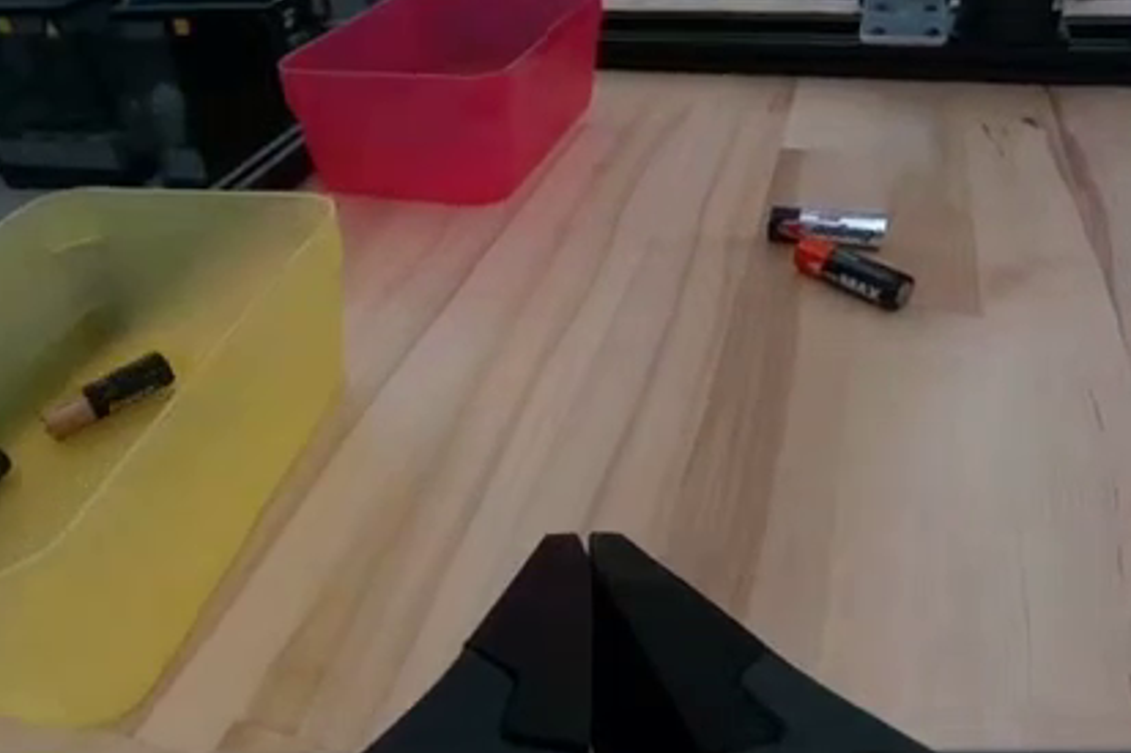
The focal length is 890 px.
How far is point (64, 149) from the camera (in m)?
2.62
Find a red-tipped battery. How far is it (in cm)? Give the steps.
Location: (836, 264)
Edges: (794, 248), (907, 296)
Span in the image = √((907 - 794)² + (296 - 248)²) = 123 px
Real span ≈ 5.1 cm
Distance from the camera = focal length × real span / span in the image = 890 × 5.1 / 123 = 36.9 cm
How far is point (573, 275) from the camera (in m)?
0.39
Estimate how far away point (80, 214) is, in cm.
32.9
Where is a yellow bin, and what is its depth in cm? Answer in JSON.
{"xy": [39, 625], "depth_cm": 20.3}
